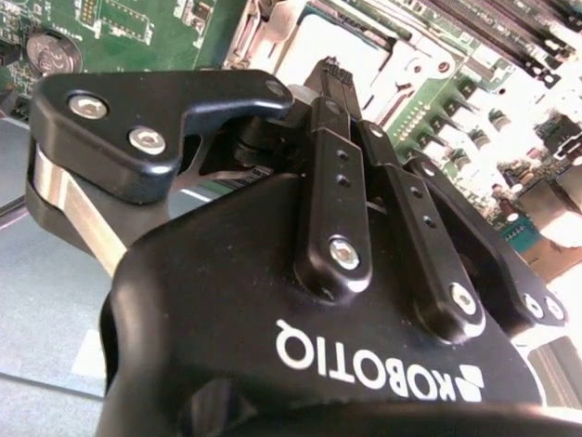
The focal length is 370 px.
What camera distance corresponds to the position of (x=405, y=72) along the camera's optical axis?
16.1 cm

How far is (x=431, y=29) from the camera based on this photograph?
0.154 m

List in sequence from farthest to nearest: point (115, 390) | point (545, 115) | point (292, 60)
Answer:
point (545, 115)
point (292, 60)
point (115, 390)

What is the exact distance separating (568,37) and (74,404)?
8.96 inches

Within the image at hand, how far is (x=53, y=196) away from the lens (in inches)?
2.98

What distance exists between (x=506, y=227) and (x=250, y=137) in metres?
0.191

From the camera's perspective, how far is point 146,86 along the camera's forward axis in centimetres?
8.2

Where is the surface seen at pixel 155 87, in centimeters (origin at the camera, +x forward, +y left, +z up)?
(8.3, 3.1, 3.0)

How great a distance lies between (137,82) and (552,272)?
0.743 feet

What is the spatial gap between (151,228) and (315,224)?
0.031 metres

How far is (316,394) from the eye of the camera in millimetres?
50

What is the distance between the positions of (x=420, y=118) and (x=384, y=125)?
1.9cm

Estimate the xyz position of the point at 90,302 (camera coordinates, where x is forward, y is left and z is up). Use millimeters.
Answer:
(144, 79, -33)

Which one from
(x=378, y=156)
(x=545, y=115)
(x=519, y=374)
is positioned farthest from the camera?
(x=545, y=115)

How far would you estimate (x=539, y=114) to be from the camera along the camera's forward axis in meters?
0.179

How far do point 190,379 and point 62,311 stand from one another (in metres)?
0.118

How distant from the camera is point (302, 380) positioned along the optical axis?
50mm

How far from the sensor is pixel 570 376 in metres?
0.177

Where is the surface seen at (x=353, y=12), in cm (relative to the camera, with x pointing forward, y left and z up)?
(14.9, -2.5, 8.3)

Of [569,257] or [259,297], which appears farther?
[569,257]

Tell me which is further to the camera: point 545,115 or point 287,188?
point 545,115

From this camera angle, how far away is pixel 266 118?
103mm

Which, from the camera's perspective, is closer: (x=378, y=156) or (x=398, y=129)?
(x=378, y=156)
